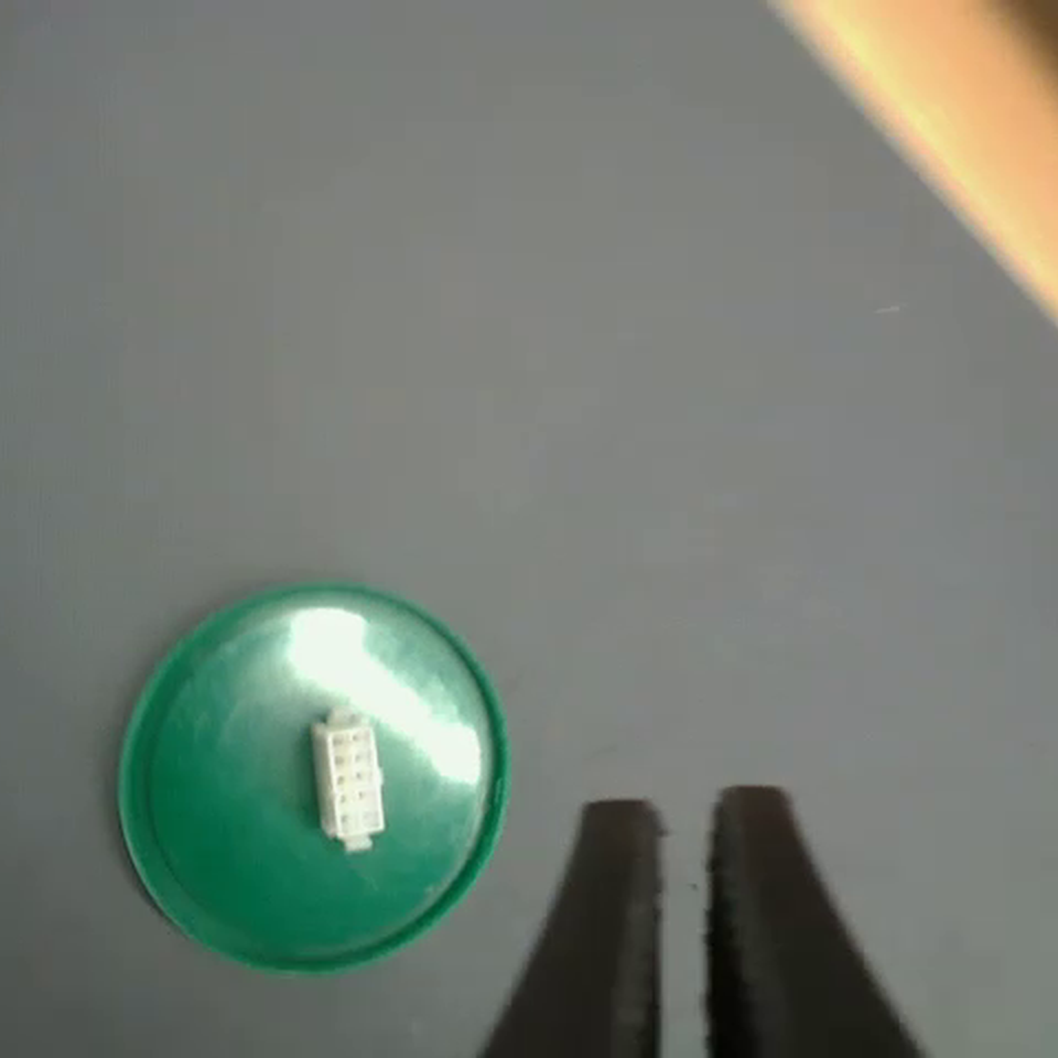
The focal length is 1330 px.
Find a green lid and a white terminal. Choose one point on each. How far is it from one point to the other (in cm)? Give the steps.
Green lid: at (236, 860), depth ≈ 30.1 cm
White terminal: at (344, 743), depth ≈ 30.4 cm
Gap in the image plane ≈ 3.5 cm
Depth gap = 30.4 − 30.1 = 0.3 cm
Total distance = √(gap in the image plane² + depth gap²) = √(3.5² + 0.3²) = 3.5 cm
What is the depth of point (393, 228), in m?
0.320
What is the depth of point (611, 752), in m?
0.329
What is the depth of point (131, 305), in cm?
30.3
